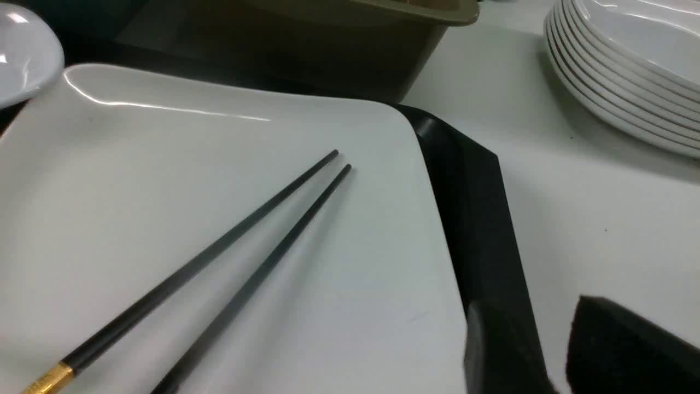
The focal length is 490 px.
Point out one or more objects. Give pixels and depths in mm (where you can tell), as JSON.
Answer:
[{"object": "chopsticks", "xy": [181, 272], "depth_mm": 239}, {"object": "tray", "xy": [470, 219], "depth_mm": 281}, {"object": "plate", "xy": [136, 180], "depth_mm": 279}, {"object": "plain gold band", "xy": [48, 380]}]

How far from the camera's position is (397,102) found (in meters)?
0.41

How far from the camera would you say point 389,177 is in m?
0.32

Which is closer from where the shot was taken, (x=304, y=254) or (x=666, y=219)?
(x=304, y=254)

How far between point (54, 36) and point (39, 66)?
3.1 centimetres

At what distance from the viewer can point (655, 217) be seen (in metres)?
0.37

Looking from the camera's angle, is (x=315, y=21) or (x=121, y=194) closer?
(x=121, y=194)

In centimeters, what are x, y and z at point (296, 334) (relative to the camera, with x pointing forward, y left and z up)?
(22.9, 2.9, -5.9)

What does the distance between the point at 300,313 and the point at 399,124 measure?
0.16 metres

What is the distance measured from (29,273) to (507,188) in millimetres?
292

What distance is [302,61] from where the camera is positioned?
375mm

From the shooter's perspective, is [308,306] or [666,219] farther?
[666,219]

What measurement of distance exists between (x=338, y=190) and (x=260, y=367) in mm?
126

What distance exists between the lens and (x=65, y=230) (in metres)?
0.24

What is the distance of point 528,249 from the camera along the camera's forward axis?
0.32 meters

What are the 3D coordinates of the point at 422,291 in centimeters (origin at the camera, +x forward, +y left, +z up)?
(25.8, -3.2, -4.5)

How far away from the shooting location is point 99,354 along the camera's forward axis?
0.20 metres

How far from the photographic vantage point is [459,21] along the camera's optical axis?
33.1 centimetres
